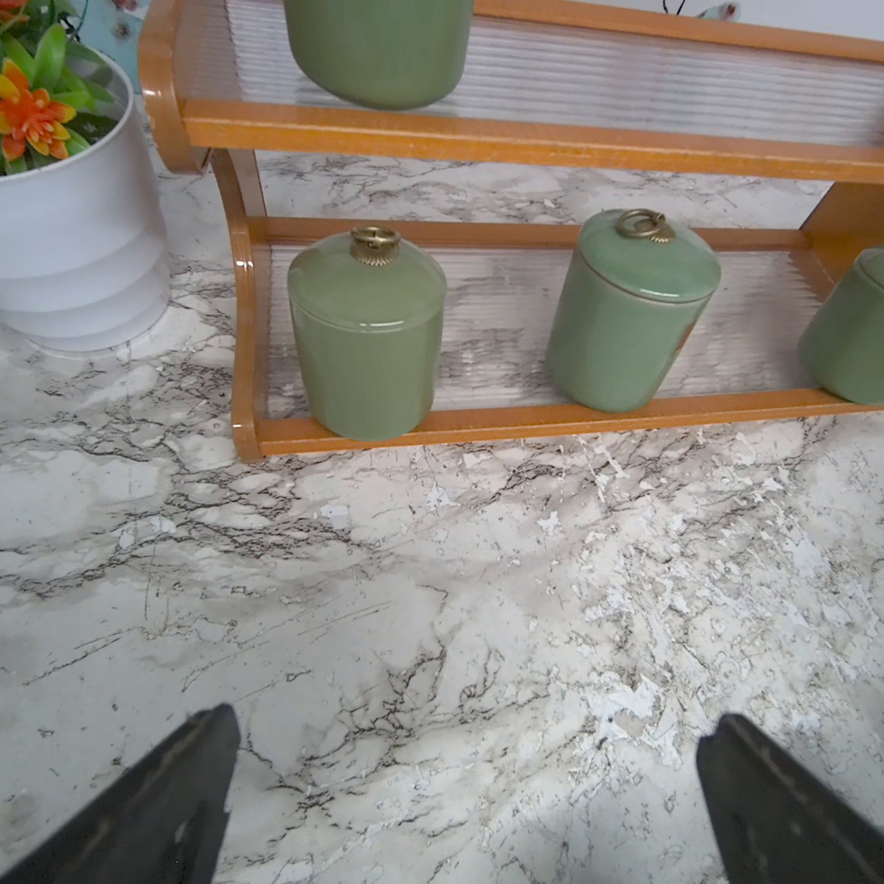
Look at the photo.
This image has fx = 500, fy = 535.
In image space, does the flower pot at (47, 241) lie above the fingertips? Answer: Yes.
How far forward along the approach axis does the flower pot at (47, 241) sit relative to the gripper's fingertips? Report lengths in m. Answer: The gripper's remaining advance to be level with the flower pot at (47, 241) is 0.189 m.
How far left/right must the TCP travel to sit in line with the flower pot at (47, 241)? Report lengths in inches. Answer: I need to move sideways to line up with the flower pot at (47, 241), and the move is 7.8 in to the left.
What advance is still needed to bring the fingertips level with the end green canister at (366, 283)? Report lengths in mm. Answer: Projected onto the approach axis, the distance from the fingertips to the end green canister at (366, 283) comes to 166 mm.
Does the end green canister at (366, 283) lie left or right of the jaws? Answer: To reach the end green canister at (366, 283), the hand has to go left.
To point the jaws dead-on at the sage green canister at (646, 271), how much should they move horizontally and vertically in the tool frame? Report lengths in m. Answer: The in-plane displacement from the gripper axis to the sage green canister at (646, 271) amounts to 0.093 m to the right and 0.050 m up.
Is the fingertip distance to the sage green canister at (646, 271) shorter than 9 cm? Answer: no
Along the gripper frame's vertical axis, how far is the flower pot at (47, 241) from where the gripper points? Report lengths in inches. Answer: For the arm to point straight at the flower pot at (47, 241), its up/down shift in the gripper's own frame is 2.6 in up.
